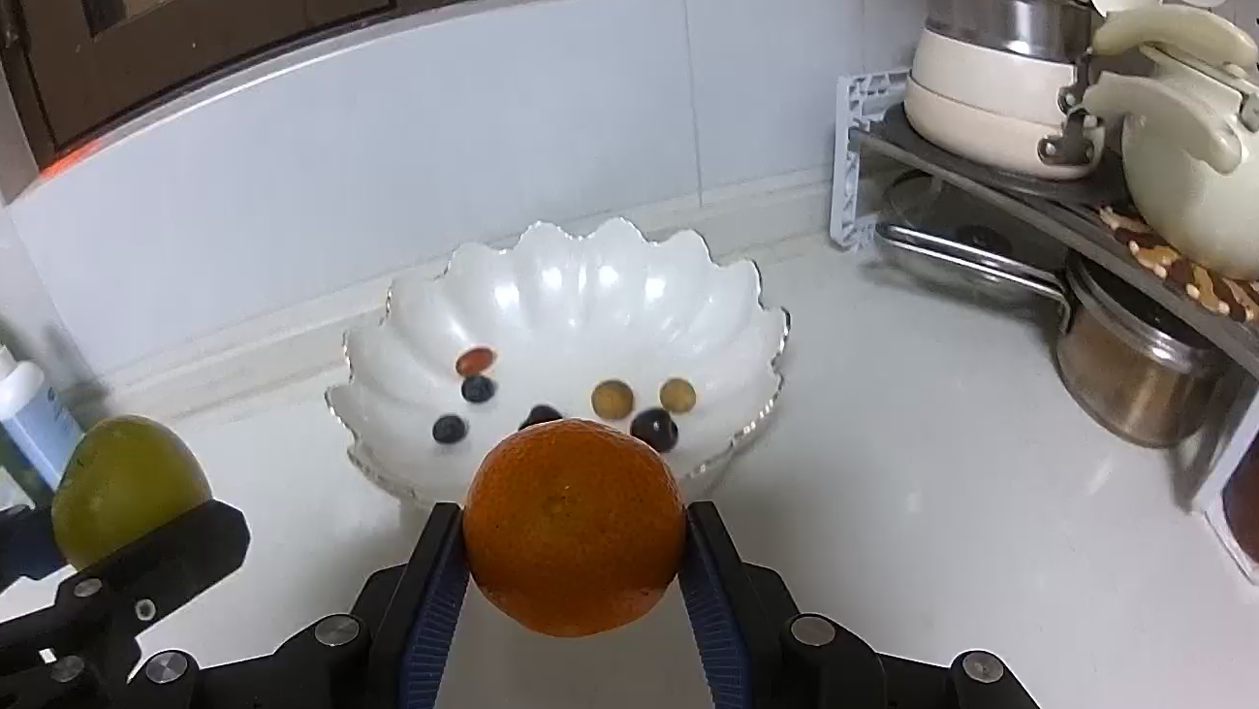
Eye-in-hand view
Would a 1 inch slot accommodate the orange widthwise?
No
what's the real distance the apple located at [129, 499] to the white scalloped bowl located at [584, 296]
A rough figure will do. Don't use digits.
Fifteen inches
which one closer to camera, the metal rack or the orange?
The orange
